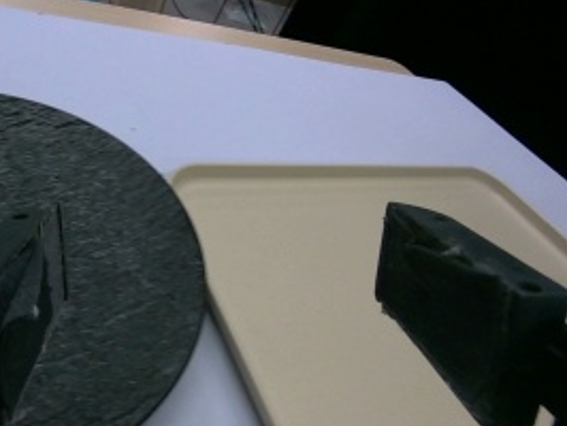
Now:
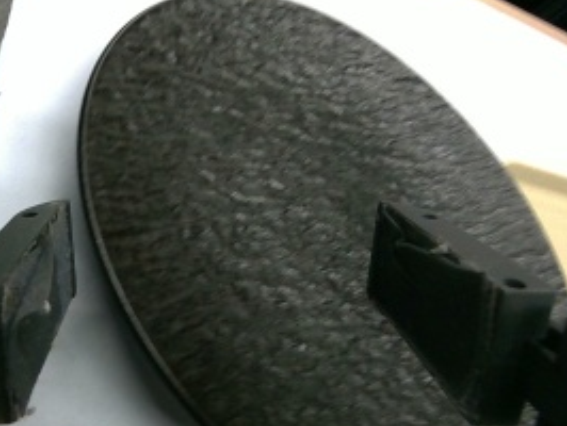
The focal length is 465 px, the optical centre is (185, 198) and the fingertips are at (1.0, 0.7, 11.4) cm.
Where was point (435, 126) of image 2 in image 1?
[98, 155]
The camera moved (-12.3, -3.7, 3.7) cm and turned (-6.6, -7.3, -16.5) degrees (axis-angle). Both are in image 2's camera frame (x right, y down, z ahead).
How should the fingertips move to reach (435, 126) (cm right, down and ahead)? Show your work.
In image 1: (98, 155)
Lens distortion: small
With the camera's turn undone = (98, 155) rotated by (6.6, 7.3, 16.5) degrees = (180, 87)
Shift in x = 180 - 435 = -255 px
Pixels from centre = 180 - 185 = -5 px
Depth = (focal length × move right - pixels from centre × move ahead) / shift = (465 × (-12.3) - (-5) × 3.7) / (-255) = (-5719.5 - (-18.5)) / (-255) = -5701 / (-255) = 22.4 cm
Right of the camera ≈ 12.2 cm
Down from the camera ≈ -3.5 cm
Offset = (right, down, depth) - fingertips = (12.2, -3.5, 22.4) - (1.0, 0.7, 11.4) = (11.2, -4.2, 11.0) cm
Would the fingertips close on that exact spot? no
